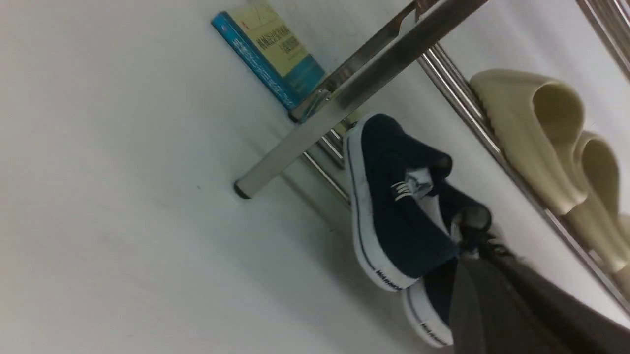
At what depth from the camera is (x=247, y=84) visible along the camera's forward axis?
0.59 metres

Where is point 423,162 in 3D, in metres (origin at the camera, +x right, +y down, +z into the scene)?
(0.109, -0.020, 0.456)

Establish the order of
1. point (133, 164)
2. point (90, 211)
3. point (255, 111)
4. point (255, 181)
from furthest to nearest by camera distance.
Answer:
point (255, 111)
point (255, 181)
point (133, 164)
point (90, 211)

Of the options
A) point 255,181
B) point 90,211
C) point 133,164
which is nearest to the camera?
point 90,211

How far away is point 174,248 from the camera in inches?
14.02

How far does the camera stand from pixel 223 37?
61.6cm

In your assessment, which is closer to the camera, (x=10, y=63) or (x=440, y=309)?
(x=10, y=63)

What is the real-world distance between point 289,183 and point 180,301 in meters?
0.23

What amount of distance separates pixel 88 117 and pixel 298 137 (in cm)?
17.4

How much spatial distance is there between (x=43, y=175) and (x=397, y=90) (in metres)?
0.64

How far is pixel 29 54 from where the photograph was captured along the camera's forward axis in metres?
0.36

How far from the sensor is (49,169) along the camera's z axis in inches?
12.44

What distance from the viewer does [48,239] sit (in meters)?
0.29

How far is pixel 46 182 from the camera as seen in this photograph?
1.016 feet

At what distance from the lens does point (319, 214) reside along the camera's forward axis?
0.54 metres

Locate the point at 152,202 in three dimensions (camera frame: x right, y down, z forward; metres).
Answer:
(-0.135, 0.017, 0.366)

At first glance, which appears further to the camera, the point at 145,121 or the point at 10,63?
the point at 145,121

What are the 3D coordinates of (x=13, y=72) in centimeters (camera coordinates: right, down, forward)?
(-23.1, -8.4, 33.8)

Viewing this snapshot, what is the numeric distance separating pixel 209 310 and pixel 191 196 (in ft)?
0.35

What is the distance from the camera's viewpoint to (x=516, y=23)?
2.928 ft

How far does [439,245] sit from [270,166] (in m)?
0.17

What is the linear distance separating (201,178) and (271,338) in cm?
16.1
